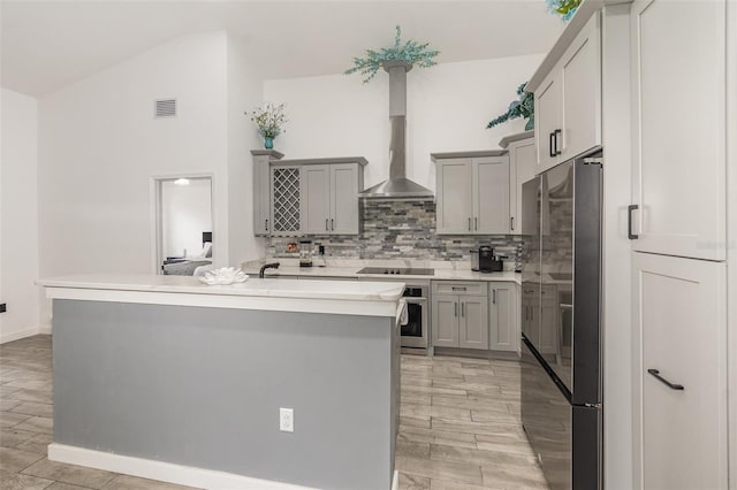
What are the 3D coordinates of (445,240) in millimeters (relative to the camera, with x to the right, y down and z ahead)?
(956, -50, 4414)

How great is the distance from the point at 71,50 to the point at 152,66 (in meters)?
0.79

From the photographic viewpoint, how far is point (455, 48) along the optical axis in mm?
4129

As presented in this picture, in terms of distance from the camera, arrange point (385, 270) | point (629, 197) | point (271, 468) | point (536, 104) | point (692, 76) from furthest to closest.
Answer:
1. point (385, 270)
2. point (536, 104)
3. point (271, 468)
4. point (629, 197)
5. point (692, 76)

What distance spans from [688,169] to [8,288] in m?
6.44

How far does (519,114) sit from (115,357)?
13.2 ft

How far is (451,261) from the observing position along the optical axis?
173 inches

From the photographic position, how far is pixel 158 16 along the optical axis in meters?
3.80

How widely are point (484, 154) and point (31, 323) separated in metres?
6.13

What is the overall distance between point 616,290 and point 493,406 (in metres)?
1.73

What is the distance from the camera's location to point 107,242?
443 centimetres

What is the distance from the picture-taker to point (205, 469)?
1852mm

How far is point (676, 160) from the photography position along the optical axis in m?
1.13

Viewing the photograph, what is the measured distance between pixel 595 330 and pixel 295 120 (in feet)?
14.4

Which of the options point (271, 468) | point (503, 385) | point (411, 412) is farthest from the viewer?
point (503, 385)

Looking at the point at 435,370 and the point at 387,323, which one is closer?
the point at 387,323

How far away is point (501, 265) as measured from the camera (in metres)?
4.12

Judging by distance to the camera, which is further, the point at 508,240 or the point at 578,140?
the point at 508,240

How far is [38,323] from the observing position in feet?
15.5

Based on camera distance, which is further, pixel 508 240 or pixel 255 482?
pixel 508 240

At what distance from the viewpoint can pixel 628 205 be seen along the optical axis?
1.40 meters

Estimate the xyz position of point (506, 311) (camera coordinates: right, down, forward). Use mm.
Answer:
(1450, 698, 3725)

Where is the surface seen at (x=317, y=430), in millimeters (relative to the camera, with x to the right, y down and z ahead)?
(-248, 900, 1711)
